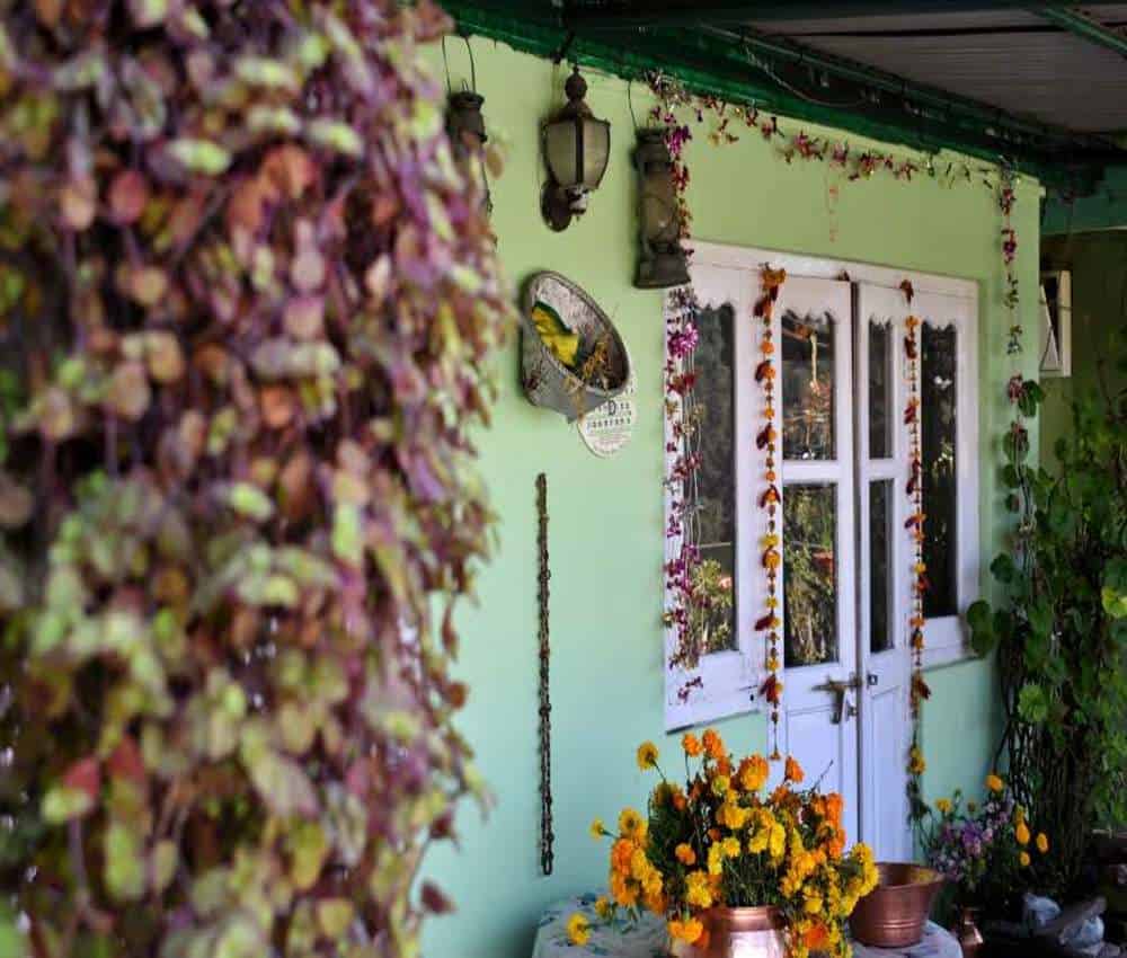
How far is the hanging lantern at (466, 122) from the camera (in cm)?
361.5
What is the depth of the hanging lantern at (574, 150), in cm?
389.5
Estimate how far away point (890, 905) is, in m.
3.83
